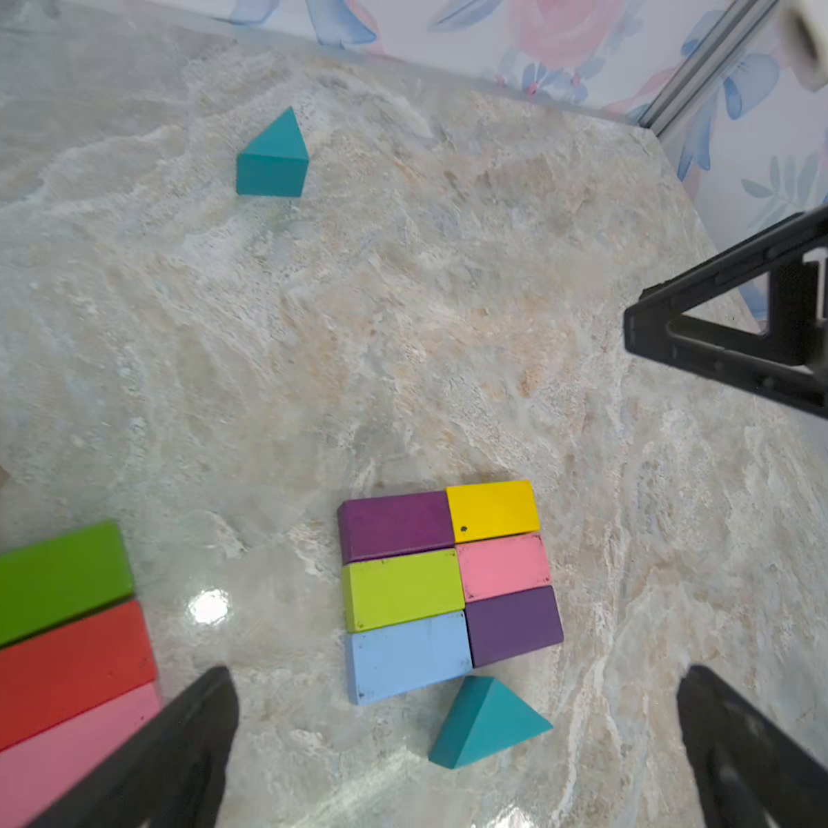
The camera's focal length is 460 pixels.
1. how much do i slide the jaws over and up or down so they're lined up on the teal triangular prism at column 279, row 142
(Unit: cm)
left by 10.9 and up by 10.2
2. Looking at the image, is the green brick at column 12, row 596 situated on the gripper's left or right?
left
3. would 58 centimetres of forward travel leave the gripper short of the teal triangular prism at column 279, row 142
no
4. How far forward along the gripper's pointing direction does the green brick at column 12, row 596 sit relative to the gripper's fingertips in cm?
6.1
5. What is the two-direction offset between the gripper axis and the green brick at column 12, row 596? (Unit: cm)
left by 16.2 and down by 4.1
